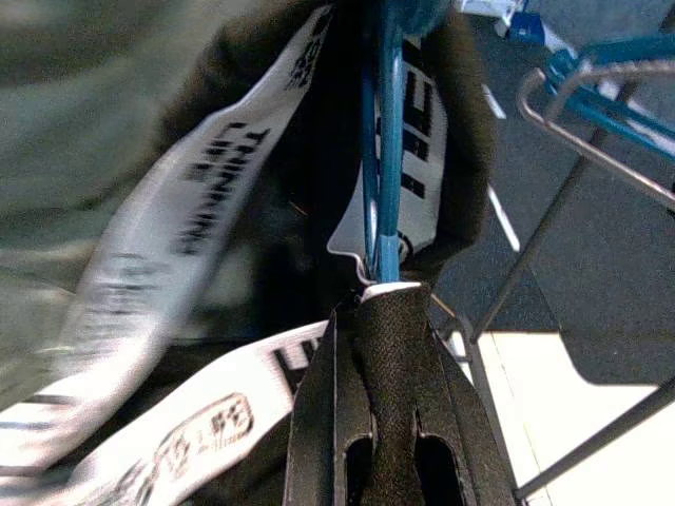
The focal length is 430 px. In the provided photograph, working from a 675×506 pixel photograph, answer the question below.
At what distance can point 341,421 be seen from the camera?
2.73 inches

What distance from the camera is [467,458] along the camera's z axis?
64 mm

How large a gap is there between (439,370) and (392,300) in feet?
0.049

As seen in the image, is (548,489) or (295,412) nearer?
(295,412)

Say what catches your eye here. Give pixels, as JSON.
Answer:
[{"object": "thin blue metal hanger", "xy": [382, 158]}]

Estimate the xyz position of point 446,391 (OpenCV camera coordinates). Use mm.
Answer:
(18, 25, 72)

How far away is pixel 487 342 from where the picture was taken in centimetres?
94.8

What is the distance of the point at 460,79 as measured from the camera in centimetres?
10.4

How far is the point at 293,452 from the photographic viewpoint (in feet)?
0.228

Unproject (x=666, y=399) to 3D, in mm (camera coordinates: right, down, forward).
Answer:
(407, 193, 523)

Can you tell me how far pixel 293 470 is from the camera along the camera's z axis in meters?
0.068

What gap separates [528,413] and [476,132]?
0.937m

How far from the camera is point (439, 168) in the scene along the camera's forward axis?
12.2cm

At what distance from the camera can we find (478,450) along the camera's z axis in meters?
0.065

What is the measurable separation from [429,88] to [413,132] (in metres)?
0.012

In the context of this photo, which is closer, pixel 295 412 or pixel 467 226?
pixel 295 412

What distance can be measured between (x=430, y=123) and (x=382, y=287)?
2.17 inches

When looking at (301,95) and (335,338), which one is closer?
(335,338)
